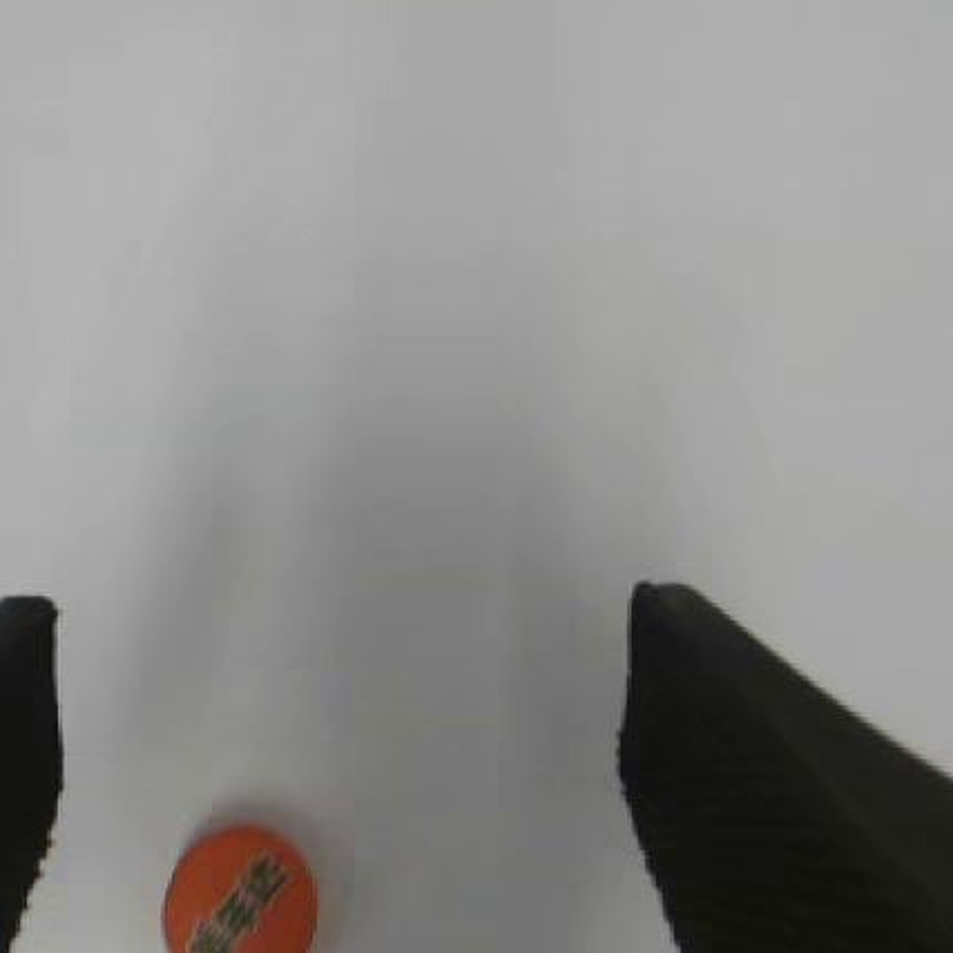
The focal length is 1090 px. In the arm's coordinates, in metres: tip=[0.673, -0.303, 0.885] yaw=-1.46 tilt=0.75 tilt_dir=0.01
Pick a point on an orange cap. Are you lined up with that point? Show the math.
Orange cap: pixel (237, 916)
Going straight down, the gripper lands at: (288, 742)
Error right in the picture ≈ -0.010 m
Error up in the picture ≈ -0.031 m
Picture right, in the arm's axes = (cos(yaw), sin(yaw)) = (cos(-1.46), sin(-1.46)) = (0.111, -0.994)
Picture up, in the arm's axes = (-sin(yaw), cos(yaw)) = (0.994, 0.111)
Move = error right × picture right + error up × picture up = -0.010 × (0.111, -0.994) + (-0.031) × (0.994, 0.111) = (-0.032, 0.006) m
Target = tip + move = (0.673, -0.303) + (-0.032, 0.006) = (0.641, -0.297) m
Distance to move = √((-0.032)² + 0.006²) = 0.033 m
Lined up (within 0.02 m)? 0.033 ≥ 0.02, so no
